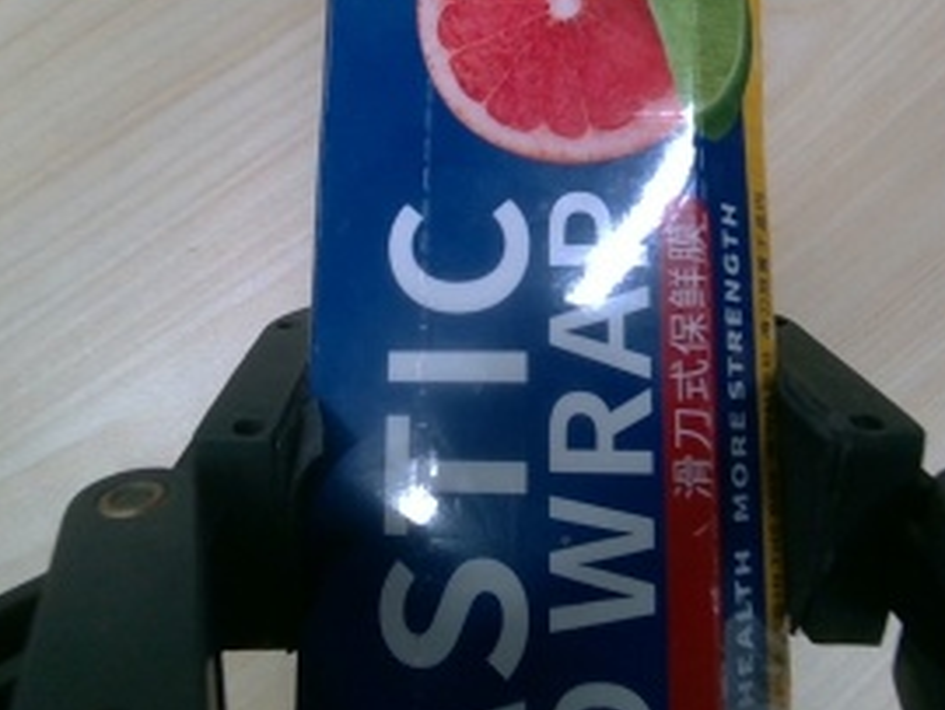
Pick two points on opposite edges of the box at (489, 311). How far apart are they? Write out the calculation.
True size: about 4.2 cm
Edge pixels: (316, 311), (771, 311)
Size in the image = 771 - 316 = 455 px
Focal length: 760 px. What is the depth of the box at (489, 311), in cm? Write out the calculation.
Depth = focal length * true size / size in the image = 760 * 4.2 / 455 = 7.0 cm
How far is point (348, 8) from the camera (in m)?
0.073
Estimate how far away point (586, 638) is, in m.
0.065
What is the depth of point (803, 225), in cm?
20.7
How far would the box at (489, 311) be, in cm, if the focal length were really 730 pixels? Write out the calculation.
Depth = focal length * true size / size in the image = 730 * 4.2 / 455 = 6.7 cm
